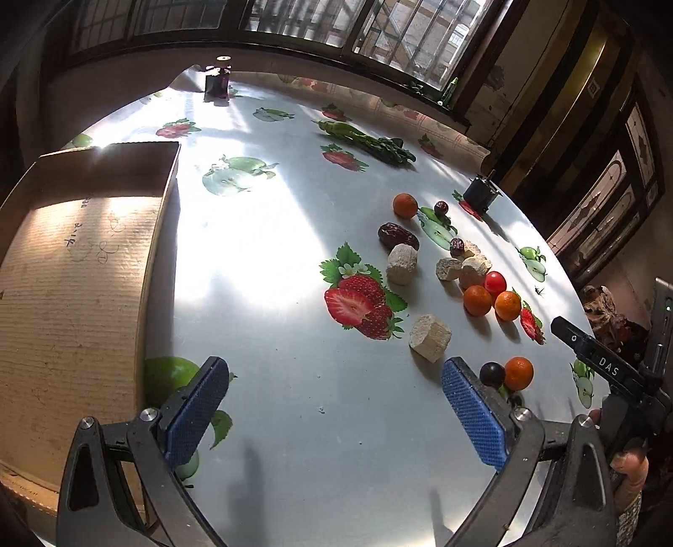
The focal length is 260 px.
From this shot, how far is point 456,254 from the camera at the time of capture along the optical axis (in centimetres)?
29.7

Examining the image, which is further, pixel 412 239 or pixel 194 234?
pixel 412 239

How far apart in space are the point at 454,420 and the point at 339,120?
585 millimetres

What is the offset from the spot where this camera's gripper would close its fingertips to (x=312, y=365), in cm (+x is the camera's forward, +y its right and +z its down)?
(2.9, -1.5, 1.8)

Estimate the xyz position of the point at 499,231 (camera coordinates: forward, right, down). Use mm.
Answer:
(436, 327, -104)

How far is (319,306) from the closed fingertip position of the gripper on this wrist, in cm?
6.3

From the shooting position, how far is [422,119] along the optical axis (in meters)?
0.560

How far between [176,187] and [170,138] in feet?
0.454

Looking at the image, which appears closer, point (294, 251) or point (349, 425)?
point (349, 425)

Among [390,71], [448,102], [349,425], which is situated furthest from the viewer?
[448,102]

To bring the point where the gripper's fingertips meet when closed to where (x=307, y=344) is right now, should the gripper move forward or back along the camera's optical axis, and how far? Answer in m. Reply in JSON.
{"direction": "forward", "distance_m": 0.037}

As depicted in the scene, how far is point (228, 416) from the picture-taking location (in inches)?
4.81

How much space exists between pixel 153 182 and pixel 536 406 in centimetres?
47.3

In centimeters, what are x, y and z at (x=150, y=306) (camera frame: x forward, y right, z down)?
(14.0, -12.4, 1.6)

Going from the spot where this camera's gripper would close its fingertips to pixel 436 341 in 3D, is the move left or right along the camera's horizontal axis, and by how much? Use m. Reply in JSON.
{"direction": "right", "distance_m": 0.073}

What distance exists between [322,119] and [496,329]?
50.8cm

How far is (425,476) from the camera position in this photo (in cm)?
13.1

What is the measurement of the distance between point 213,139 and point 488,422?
0.399 metres

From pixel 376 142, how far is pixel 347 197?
0.648 ft

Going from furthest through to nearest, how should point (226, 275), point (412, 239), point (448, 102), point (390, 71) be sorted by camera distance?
point (448, 102), point (390, 71), point (412, 239), point (226, 275)

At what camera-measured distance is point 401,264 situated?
0.216 m

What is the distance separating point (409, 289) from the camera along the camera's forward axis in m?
0.235

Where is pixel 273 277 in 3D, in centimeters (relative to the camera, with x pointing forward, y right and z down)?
(19.1, -4.7, -0.5)

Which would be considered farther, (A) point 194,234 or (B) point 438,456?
(A) point 194,234

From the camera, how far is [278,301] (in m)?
0.180

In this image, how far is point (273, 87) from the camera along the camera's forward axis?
1.606 ft

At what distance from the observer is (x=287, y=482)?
11.0 centimetres
